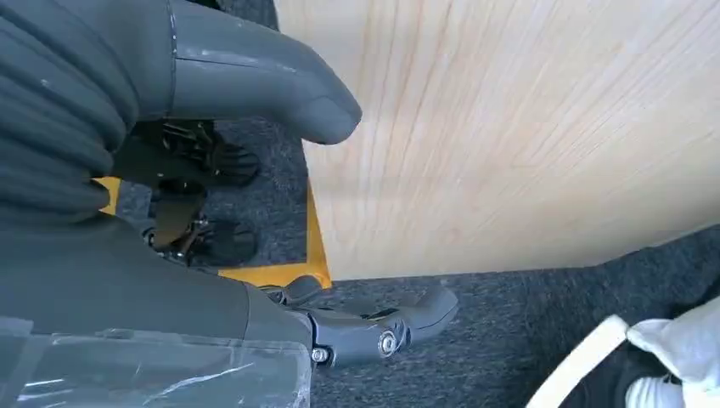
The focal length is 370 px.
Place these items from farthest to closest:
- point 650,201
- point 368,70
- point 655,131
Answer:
point 650,201
point 655,131
point 368,70

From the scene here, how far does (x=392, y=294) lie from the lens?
2.464 feet

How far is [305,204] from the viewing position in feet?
2.679

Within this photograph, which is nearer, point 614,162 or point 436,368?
point 614,162

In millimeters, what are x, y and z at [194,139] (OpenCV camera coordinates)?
(-186, -75, 408)

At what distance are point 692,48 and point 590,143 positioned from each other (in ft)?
0.344

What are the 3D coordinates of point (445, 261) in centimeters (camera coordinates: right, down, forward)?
(15.5, 10.0, 67.5)

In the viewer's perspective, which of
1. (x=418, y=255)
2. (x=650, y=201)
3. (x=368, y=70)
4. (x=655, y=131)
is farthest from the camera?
(x=418, y=255)

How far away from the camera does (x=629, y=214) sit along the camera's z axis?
0.502 meters

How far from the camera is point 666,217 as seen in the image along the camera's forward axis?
520 mm

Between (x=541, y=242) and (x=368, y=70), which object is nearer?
(x=368, y=70)

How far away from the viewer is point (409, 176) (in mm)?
353

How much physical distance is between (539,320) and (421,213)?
1.515ft

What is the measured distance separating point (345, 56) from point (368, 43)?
0.016 m

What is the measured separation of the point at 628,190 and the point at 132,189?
91.3 centimetres

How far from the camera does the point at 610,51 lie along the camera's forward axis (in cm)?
22.0

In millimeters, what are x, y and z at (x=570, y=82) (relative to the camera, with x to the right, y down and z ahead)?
(141, -83, 244)

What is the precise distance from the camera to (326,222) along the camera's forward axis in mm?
455

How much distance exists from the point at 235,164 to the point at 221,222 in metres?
0.140

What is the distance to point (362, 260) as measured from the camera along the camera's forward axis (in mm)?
634

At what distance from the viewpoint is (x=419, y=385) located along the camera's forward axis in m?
0.680

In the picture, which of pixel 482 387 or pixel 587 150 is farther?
pixel 482 387

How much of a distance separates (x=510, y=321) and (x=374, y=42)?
68.5cm
